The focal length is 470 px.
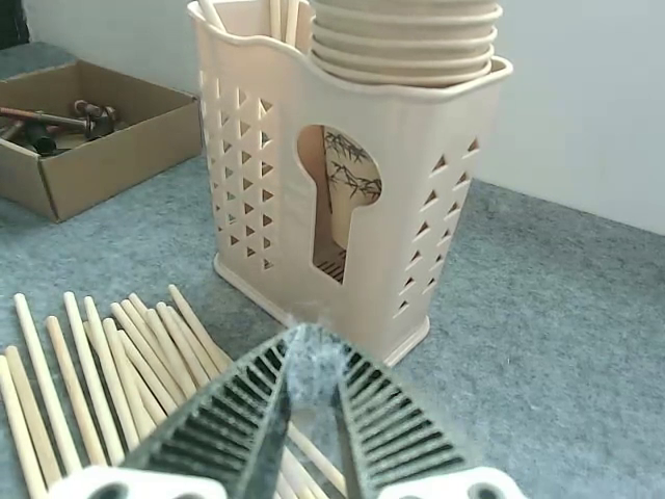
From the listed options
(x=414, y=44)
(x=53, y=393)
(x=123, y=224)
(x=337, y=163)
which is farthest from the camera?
(x=123, y=224)

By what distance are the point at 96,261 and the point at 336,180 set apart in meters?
0.192

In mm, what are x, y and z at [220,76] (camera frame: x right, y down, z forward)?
(-59, -82, 223)

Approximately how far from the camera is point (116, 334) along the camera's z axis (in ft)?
0.829

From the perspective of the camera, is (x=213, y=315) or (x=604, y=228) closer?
(x=213, y=315)

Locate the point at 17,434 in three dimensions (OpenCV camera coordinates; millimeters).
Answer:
(-146, 82, 207)

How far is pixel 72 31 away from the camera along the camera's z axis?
1.994ft

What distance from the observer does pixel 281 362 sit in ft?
0.366

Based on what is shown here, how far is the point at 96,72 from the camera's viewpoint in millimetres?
455

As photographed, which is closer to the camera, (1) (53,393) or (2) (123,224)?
(1) (53,393)

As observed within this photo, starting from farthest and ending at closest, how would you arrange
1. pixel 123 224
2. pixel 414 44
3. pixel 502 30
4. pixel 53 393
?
pixel 502 30 > pixel 123 224 > pixel 53 393 > pixel 414 44

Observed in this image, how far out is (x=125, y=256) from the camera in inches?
12.43

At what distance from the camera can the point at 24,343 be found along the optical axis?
251 millimetres

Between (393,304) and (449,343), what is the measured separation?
0.074m

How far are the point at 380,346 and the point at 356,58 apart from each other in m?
0.145

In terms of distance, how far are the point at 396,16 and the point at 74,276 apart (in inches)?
9.93

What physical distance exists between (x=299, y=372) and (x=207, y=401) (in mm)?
23

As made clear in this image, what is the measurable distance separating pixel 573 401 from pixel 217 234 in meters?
0.229

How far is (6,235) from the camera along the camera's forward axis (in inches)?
12.60

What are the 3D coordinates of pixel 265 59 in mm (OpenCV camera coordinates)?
(-33, -80, 196)

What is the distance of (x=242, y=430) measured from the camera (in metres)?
0.092

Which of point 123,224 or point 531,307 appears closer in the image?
point 531,307

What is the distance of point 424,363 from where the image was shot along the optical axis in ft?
0.882
